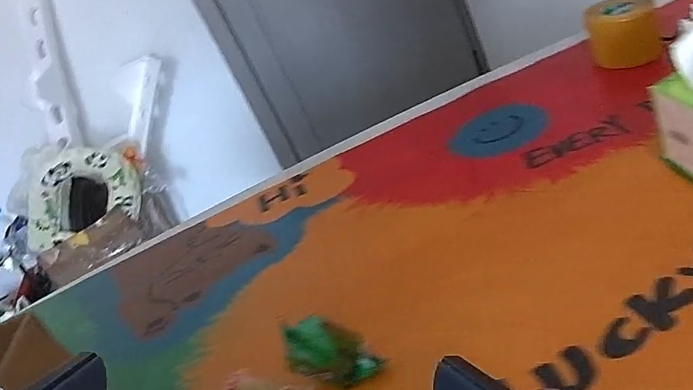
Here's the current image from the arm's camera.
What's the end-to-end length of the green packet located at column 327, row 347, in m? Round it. 0.06 meters
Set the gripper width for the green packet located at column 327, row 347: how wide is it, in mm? 32 millimeters
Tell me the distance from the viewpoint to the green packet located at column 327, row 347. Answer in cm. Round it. 29 centimeters
